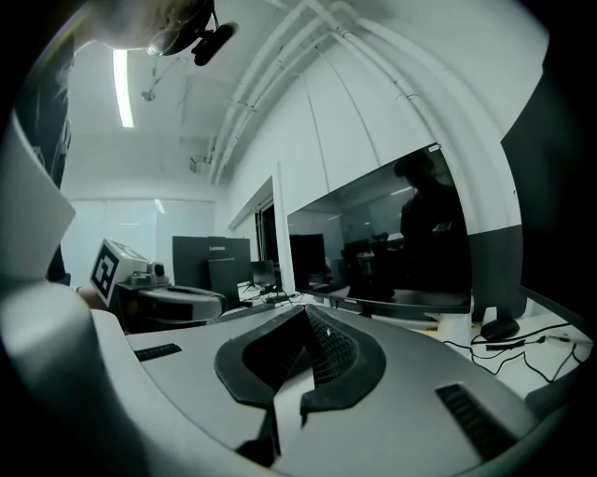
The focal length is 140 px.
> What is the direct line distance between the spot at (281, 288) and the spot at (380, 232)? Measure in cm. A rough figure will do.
About 79 centimetres
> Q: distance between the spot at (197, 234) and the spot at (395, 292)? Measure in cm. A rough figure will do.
About 317 centimetres
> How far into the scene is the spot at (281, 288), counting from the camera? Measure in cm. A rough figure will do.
About 94 centimetres
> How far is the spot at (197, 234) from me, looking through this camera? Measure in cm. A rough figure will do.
About 242 centimetres
